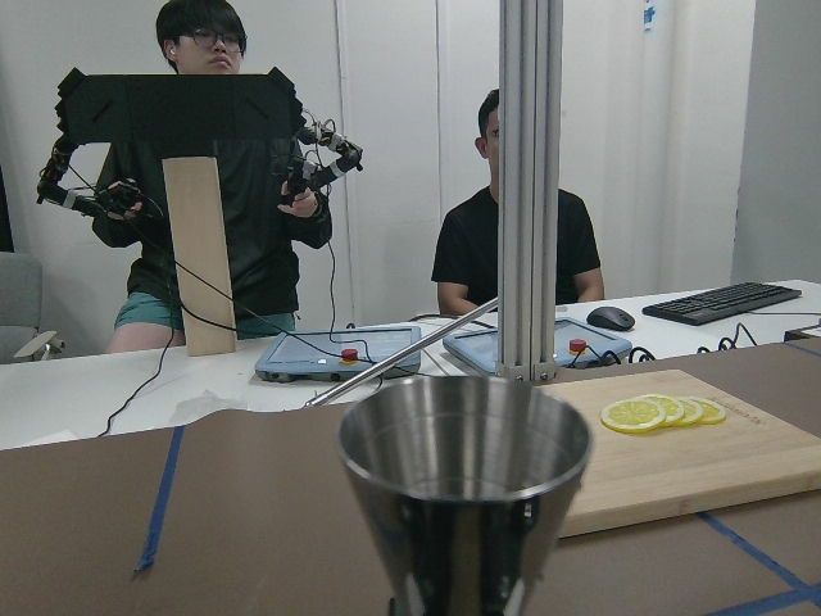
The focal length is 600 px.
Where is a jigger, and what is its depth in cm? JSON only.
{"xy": [477, 531], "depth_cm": 19.1}
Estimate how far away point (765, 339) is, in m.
1.18
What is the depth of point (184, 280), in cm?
118.3
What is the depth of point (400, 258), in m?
2.66
